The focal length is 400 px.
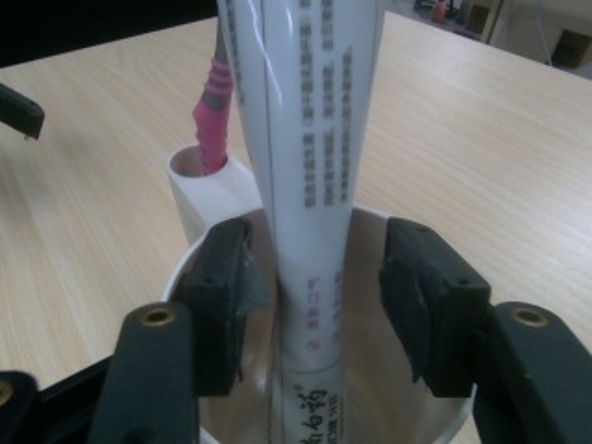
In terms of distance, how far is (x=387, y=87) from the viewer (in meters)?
0.386

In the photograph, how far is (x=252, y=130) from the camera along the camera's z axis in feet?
0.259

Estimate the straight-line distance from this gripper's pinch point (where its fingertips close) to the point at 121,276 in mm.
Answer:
151

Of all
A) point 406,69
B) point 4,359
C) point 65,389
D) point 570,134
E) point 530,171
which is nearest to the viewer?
point 65,389

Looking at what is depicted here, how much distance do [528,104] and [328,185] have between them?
35.8 cm

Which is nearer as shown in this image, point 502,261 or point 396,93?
point 502,261

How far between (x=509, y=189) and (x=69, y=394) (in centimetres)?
28.8

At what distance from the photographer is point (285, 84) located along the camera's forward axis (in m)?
0.077

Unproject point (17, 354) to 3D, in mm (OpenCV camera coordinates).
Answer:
(-134, 64, 187)

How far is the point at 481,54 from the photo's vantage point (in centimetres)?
44.3

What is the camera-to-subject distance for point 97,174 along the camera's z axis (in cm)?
28.7

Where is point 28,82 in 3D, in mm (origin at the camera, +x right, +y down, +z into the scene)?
(-270, -141, 392)

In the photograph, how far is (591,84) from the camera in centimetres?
39.6

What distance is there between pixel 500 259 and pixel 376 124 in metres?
0.154

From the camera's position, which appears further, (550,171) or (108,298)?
(550,171)

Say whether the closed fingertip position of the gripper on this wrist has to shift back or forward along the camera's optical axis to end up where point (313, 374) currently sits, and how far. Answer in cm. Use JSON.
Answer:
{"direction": "back", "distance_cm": 2.2}

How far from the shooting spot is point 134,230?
24.7 centimetres

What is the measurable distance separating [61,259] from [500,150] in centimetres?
31.5

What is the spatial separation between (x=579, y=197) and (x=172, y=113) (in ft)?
1.041

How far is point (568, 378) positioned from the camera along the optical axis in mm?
54

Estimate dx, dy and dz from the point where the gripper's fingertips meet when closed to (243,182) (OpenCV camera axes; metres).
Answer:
(-0.021, -0.019, 0.009)

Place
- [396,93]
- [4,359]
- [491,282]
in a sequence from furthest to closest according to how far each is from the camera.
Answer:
1. [396,93]
2. [491,282]
3. [4,359]

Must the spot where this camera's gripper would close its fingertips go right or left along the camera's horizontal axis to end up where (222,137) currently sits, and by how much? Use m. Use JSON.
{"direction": "left", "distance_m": 0.028}

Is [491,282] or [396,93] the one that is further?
[396,93]

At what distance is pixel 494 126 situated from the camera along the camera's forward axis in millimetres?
337

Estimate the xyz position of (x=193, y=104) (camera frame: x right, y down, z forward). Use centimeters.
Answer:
(-9.4, -10.7, 36.1)

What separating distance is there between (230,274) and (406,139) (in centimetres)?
28.0
